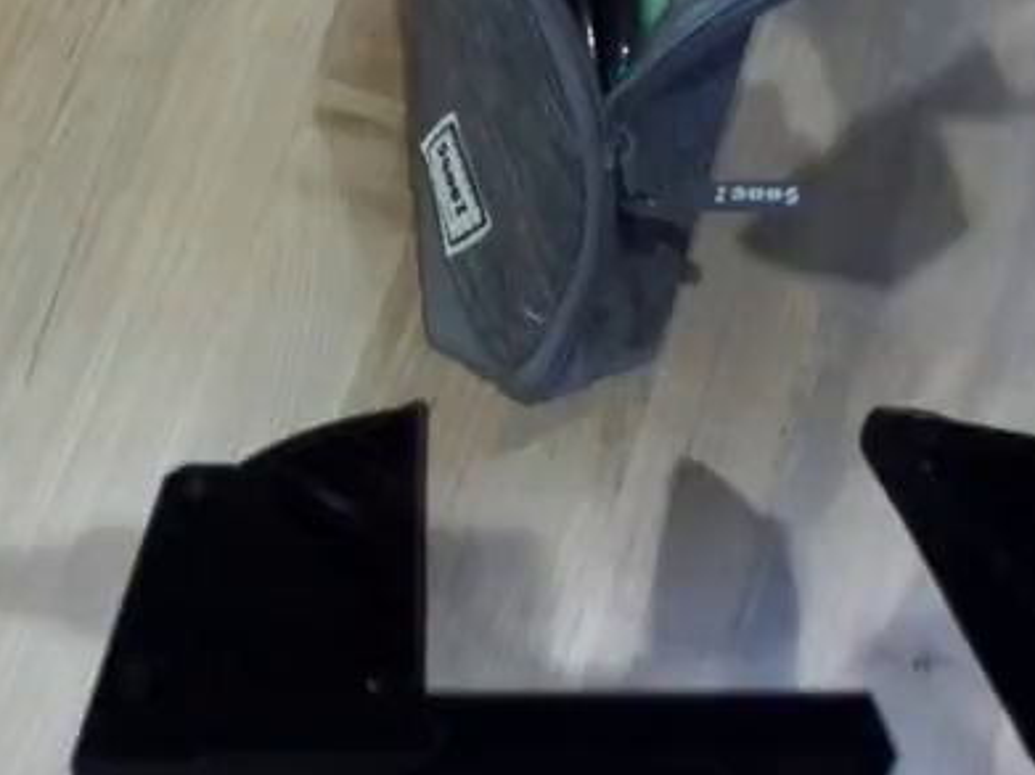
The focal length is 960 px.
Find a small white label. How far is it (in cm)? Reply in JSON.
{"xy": [456, 189], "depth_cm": 27.7}
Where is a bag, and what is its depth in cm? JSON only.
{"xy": [573, 160], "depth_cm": 24.6}
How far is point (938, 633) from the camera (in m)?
0.307
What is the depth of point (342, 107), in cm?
32.2
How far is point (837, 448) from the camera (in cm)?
31.7
